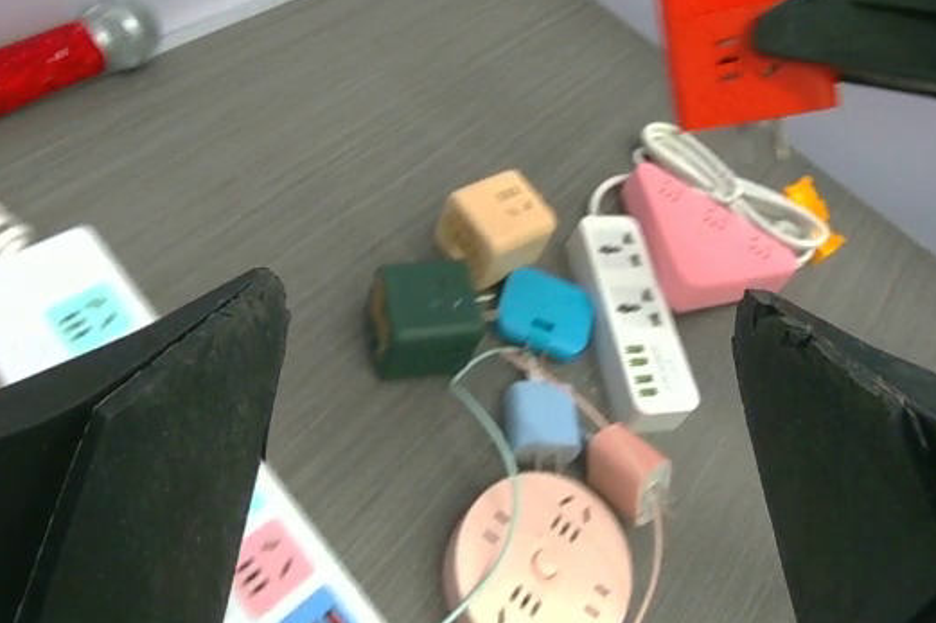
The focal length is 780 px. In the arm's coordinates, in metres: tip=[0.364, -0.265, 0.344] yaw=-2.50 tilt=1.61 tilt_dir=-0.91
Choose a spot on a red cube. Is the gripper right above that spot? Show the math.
Red cube: at (739, 36)
Where the gripper would land: below the image
Gap right in the image ≈ 0.090 m
Gap up in the image ≈ 0.152 m
Image right, in the arm's axes = (cos(yaw), sin(yaw)) = (cos(-2.50), sin(-2.50)) = (-0.801, -0.598)
Image up, in the arm's axes = (-sin(yaw), cos(yaw)) = (0.598, -0.801)
Move = gap right × image right + gap up × image up = 0.090 × (-0.801, -0.598) + 0.152 × (0.598, -0.801) = (0.019, -0.176) m
Target = tip + move = (0.364, -0.265) + (0.019, -0.176) = (0.383, -0.441) m
Length of the move = √(0.019² + (-0.176)²) = 0.177 m
Lined up (within 0.02 m)? 0.177 ≥ 0.02, so no
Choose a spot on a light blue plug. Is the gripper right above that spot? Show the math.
Light blue plug: at (543, 422)
Where the gripper would land: below the image
Gap right in the image ≈ 0.100 m
Gap up in the image ≈ 0.136 m
Image right, in the arm's axes = (cos(yaw), sin(yaw)) = (cos(-2.50), sin(-2.50)) = (-0.801, -0.598)
Image up, in the arm's axes = (-sin(yaw), cos(yaw)) = (0.598, -0.801)
Move = gap right × image right + gap up × image up = 0.100 × (-0.801, -0.598) + 0.136 × (0.598, -0.801) = (0.001, -0.169) m
Target = tip + move = (0.364, -0.265) + (0.001, -0.169) = (0.365, -0.434) m
Length of the move = √(0.001² + (-0.169)²) = 0.169 m
Lined up (within 0.02 m)? 0.169 ≥ 0.02, so no
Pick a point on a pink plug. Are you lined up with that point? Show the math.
Pink plug: at (629, 473)
Where the gripper would land: below the image
Gap right in the image ≈ 0.147 m
Gap up in the image ≈ 0.103 m
Image right, in the arm's axes = (cos(yaw), sin(yaw)) = (cos(-2.50), sin(-2.50)) = (-0.801, -0.598)
Image up, in the arm's axes = (-sin(yaw), cos(yaw)) = (0.598, -0.801)
Move = gap right × image right + gap up × image up = 0.147 × (-0.801, -0.598) + 0.103 × (0.598, -0.801) = (-0.056, -0.170) m
Target = tip + move = (0.364, -0.265) + (-0.056, -0.170) = (0.308, -0.435) m
Length of the move = √((-0.056)² + (-0.170)²) = 0.179 m
Lined up (within 0.02 m)? 0.179 ≥ 0.02, so no
